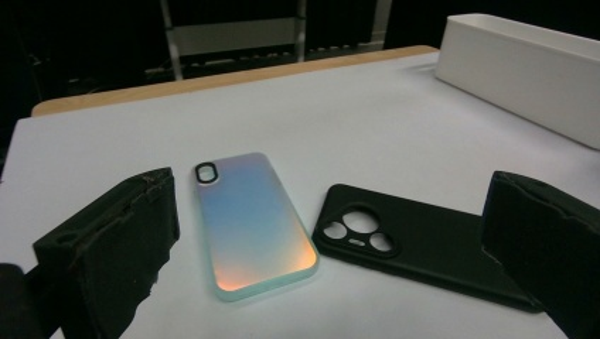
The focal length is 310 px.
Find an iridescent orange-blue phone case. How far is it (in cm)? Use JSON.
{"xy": [251, 222], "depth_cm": 23.9}
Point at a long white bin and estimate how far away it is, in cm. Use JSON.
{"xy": [520, 67], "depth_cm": 39.8}
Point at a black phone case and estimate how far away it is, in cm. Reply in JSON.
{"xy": [418, 243], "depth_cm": 22.5}
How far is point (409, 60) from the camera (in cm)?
59.6
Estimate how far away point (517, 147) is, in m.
0.36
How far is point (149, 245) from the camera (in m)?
0.07
